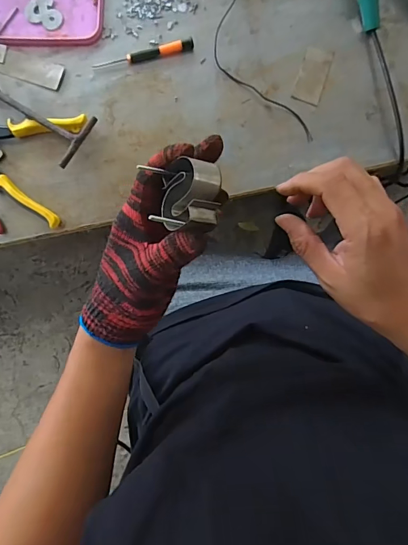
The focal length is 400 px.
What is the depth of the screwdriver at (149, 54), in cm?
56.1
